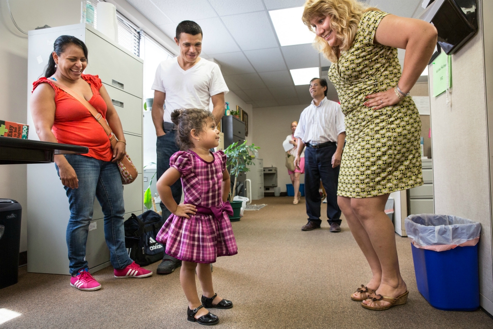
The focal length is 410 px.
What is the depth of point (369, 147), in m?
2.000
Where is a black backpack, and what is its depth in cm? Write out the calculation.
Pixel: (144, 237)
Endpoints: (142, 213), (145, 265)
Size in pixels = sqrt((145 - 142)**2 + (265 - 213)**2) = 52 px
Physical size ~ 38.3 cm
Distance = focal length * physical size / size in pixels = 410 * 38.3 / 52 = 302.0 cm
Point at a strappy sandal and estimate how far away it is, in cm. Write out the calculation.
Pixel: (387, 299)
Endpoints: (362, 306), (406, 298)
Size in pixels = sqrt((406 - 362)**2 + (306 - 298)**2) = 45 px
Physical size ~ 23.3 cm
Distance = focal length * physical size / size in pixels = 410 * 23.3 / 45 = 212.3 cm
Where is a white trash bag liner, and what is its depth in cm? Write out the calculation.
Pixel: (441, 231)
Endpoints: (406, 229), (479, 234)
Size in pixels = sqrt((479 - 406)**2 + (234 - 229)**2) = 73 px
Physical size ~ 37.1 cm
Distance = focal length * physical size / size in pixels = 410 * 37.1 / 73 = 208.4 cm
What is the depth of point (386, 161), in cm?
197.3
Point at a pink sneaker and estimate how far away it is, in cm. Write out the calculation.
Pixel: (132, 272)
Endpoints: (114, 272), (152, 271)
Size in pixels = sqrt((152 - 114)**2 + (272 - 271)**2) = 38 px
Physical size ~ 24.8 cm
Distance = focal length * physical size / size in pixels = 410 * 24.8 / 38 = 267.6 cm
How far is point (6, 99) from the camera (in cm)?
309.1
